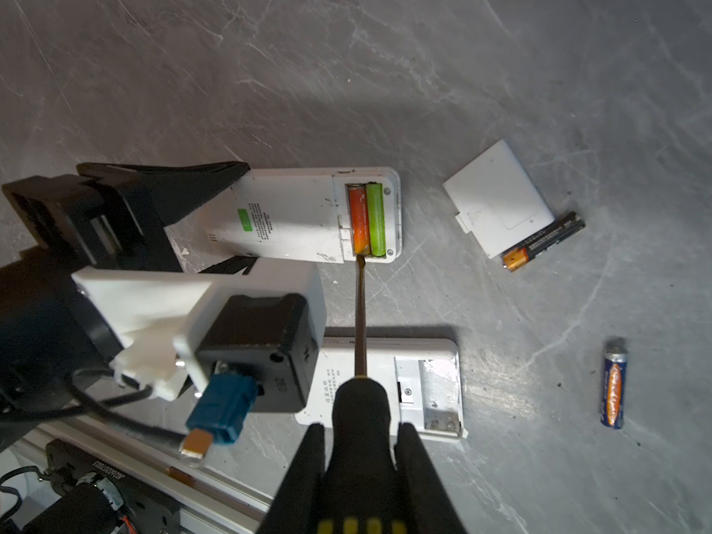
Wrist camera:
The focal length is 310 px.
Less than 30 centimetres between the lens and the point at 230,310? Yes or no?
yes
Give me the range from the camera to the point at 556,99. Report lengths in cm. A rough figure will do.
16 centimetres, roughly.
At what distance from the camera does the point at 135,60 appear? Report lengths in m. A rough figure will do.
Its depth is about 0.24 metres.
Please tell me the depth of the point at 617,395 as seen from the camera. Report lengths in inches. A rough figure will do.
Approximately 7 inches.
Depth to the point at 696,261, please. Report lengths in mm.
Somewhere near 153 millimetres.
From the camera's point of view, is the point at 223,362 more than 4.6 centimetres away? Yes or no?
yes
